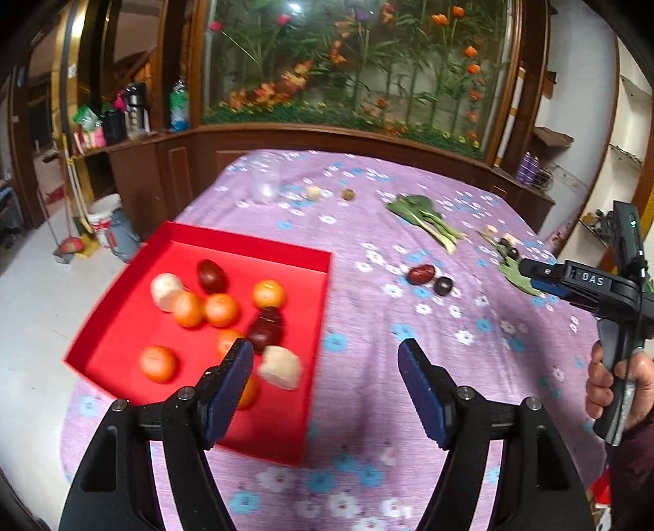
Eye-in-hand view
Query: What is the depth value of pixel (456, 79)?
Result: 0.980 m.
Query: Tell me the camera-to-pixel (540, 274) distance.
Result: 0.182 m.
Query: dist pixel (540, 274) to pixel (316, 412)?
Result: 0.252 m.
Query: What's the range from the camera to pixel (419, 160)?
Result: 1.262 m.
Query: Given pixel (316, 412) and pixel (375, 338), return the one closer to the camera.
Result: Pixel (316, 412).
